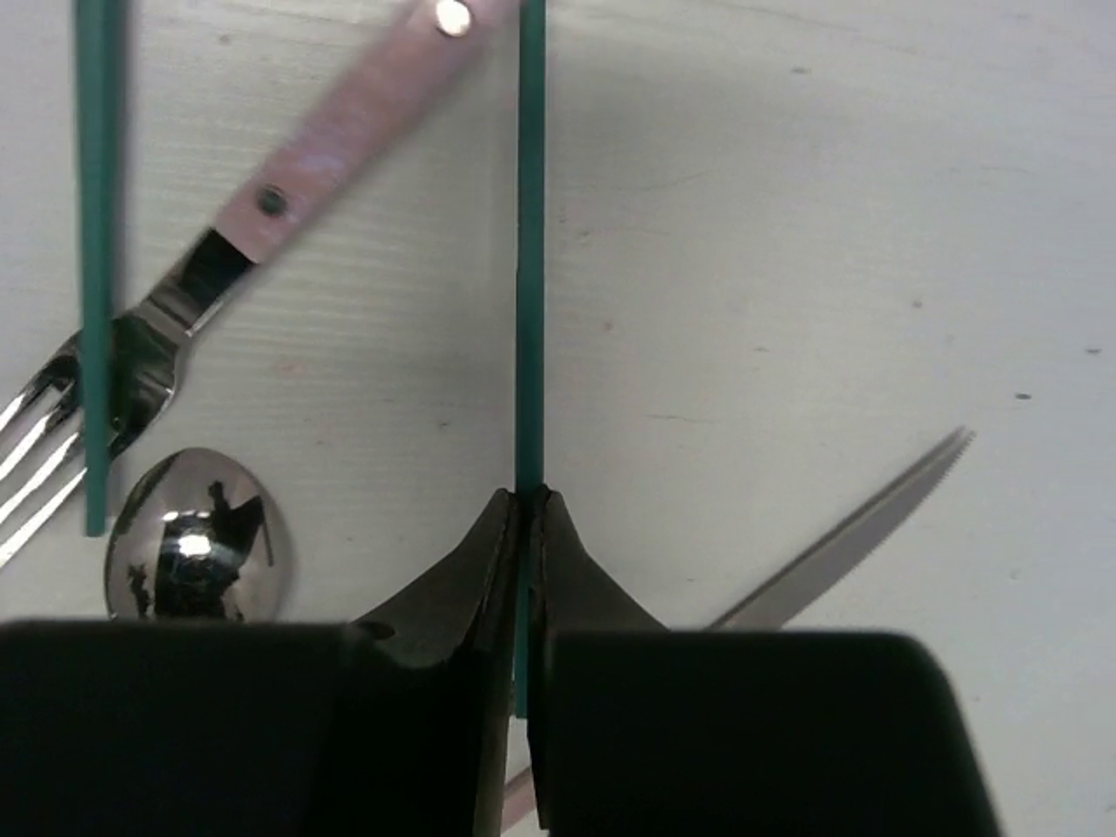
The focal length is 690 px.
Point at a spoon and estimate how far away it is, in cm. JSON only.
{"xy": [196, 550], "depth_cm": 17.5}
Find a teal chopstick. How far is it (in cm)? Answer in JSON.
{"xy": [102, 143], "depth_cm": 12.9}
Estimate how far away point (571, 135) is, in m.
0.14
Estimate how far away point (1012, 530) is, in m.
0.23
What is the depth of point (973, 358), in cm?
18.9
